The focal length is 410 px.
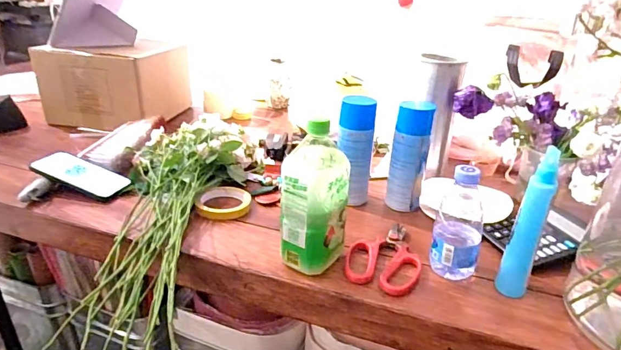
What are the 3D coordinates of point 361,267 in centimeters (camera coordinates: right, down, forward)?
(7.4, 13.5, 59.9)

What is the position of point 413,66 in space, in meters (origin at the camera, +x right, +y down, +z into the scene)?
(0.282, -0.298, 1.126)

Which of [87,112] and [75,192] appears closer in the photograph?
[75,192]

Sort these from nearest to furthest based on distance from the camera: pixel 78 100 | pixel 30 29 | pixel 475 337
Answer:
pixel 475 337 < pixel 78 100 < pixel 30 29

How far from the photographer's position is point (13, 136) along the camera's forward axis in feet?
3.302

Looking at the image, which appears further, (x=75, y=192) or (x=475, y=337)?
(x=75, y=192)

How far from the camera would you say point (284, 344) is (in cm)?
84.1

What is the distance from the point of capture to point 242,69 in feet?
4.292

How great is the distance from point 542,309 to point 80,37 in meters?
1.149

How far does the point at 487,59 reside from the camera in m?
1.060

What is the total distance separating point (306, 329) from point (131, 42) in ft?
2.853

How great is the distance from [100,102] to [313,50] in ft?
1.990

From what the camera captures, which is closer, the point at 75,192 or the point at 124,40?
the point at 75,192

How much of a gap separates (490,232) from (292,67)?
0.795m

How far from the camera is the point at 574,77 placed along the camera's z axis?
98.8 centimetres

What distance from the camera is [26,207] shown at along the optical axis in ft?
2.358

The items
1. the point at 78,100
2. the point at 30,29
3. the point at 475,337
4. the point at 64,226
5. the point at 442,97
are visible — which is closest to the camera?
the point at 475,337

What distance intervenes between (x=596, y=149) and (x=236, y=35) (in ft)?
3.295

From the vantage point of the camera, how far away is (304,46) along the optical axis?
125.6 centimetres

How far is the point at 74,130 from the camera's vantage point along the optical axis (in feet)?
3.503

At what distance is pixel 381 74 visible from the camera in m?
1.134

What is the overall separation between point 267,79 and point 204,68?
19.6cm

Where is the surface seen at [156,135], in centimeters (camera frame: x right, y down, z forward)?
(-32.8, -8.4, 88.5)
